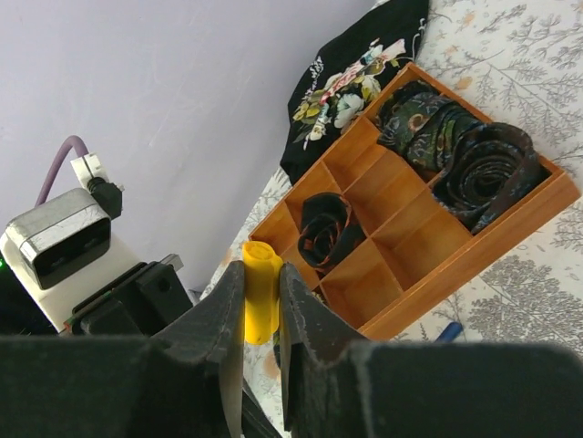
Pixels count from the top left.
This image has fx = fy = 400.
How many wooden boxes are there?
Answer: Just one
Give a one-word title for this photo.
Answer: Organizing
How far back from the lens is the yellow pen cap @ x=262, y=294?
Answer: The yellow pen cap @ x=262, y=294 sits about 14.5cm away.
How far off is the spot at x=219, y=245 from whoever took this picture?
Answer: Estimated at 80.5cm.
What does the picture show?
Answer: A black gripper holds a yellow cylindrical object near a wooden compartment box of rolled dark patterned fabric, on a white cloth with a plant print.
